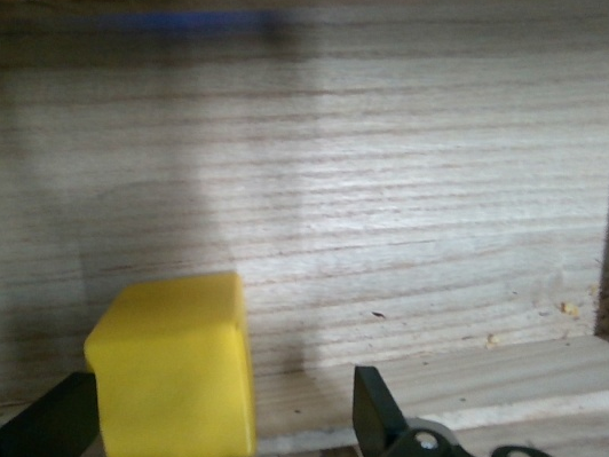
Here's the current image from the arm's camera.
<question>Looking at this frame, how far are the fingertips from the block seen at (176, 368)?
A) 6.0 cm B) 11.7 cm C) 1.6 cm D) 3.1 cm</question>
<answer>D</answer>
